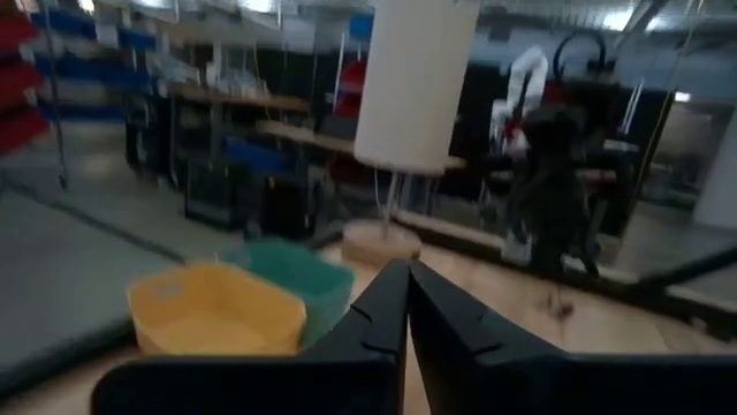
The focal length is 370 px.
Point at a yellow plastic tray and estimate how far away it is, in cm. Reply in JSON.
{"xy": [209, 310], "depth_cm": 41.4}
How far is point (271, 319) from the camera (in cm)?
38.0
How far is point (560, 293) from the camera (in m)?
0.634
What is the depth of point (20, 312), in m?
1.647
